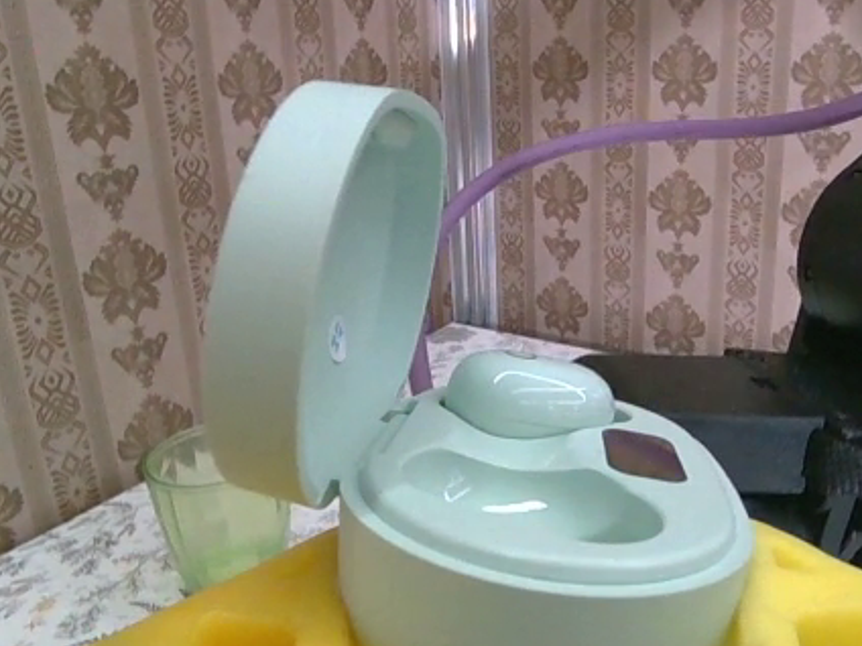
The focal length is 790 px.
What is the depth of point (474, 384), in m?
0.09
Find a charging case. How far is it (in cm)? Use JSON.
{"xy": [543, 586], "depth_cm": 6.9}
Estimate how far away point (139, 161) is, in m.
0.60
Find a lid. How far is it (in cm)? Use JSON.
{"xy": [354, 250], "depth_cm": 9.4}
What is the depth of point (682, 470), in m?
0.09
